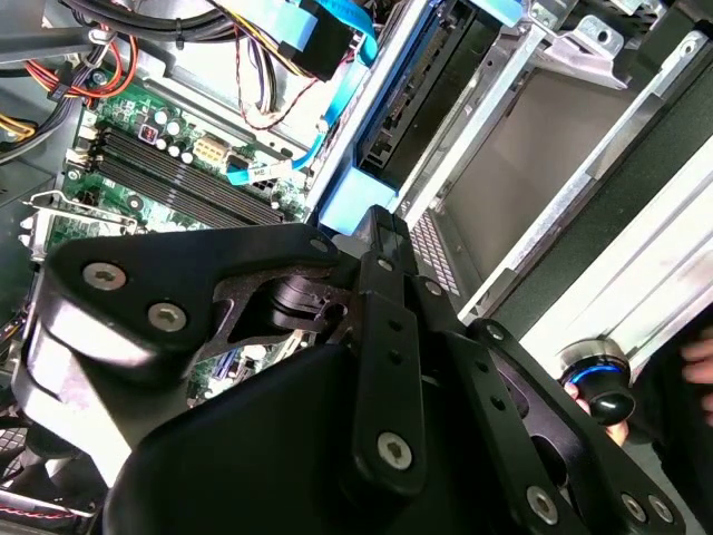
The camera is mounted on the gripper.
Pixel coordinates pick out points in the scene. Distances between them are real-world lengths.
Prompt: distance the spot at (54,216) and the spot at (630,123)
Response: I get 34.3 cm.

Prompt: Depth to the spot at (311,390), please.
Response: Maybe 7.7 cm.

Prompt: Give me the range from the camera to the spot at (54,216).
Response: I'd say 30.6 cm.

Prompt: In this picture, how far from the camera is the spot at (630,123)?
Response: It's 14.7 cm away.

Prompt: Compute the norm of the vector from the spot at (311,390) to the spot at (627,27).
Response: Roughly 14.9 cm.

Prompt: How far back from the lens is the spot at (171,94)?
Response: It's about 28.9 cm away.

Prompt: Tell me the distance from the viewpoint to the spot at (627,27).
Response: It's about 13.8 cm away.

